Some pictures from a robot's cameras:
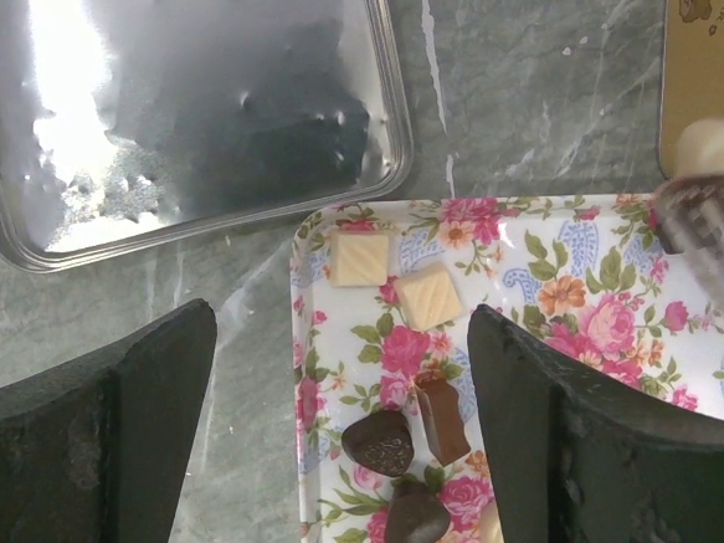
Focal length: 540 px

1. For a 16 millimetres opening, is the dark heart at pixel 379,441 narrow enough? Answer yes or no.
No.
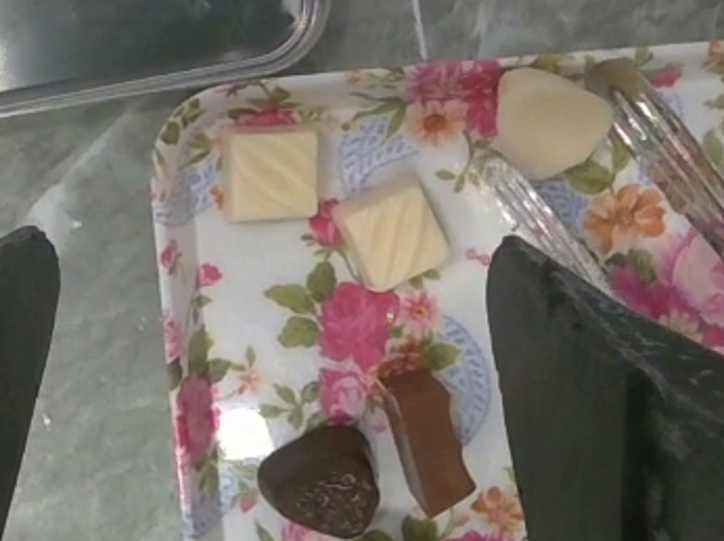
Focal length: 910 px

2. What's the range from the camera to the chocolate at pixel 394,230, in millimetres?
249
